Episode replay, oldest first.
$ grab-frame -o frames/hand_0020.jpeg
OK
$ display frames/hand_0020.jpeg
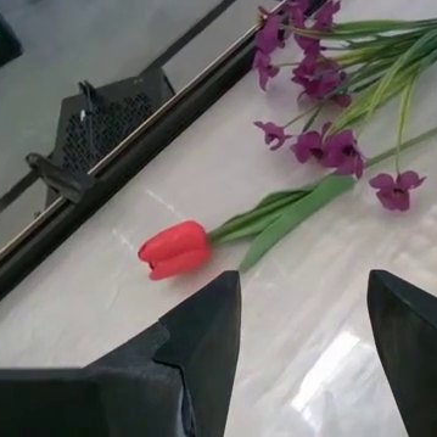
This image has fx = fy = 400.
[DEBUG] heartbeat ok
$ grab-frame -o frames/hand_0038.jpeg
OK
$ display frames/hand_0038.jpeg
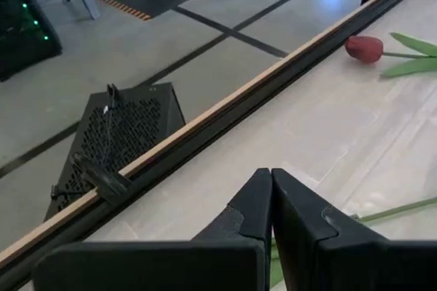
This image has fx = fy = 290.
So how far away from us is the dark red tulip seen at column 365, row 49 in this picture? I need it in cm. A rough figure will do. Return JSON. {"answer_cm": 37}
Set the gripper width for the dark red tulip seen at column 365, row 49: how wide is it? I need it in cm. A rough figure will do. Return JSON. {"answer_cm": 5}
